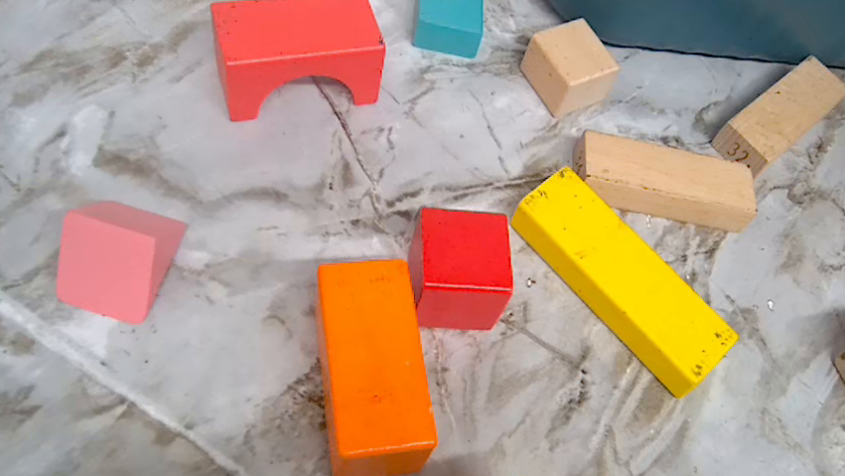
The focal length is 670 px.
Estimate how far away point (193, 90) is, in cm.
25.2
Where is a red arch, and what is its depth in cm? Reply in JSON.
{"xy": [295, 50], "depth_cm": 23.3}
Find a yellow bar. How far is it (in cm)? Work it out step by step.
Position in the image: (623, 279)
Edges: (533, 192), (711, 370)
Size in pixels = √((711 - 533)² + (370 - 192)²) = 252 px
Actual size ≈ 8.5 cm
Depth = focal length × actual size / size in pixels = 670 × 8.5 / 252 = 22.6 cm
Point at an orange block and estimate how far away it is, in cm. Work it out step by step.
Position in the image: (374, 370)
Edges: (321, 375), (424, 363)
Size in pixels = √((424 - 321)² + (375 - 363)²) = 104 px
Actual size ≈ 2.9 cm
Depth = focal length × actual size / size in pixels = 670 × 2.9 / 104 = 18.7 cm
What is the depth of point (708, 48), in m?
0.315
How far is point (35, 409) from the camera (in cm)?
19.5
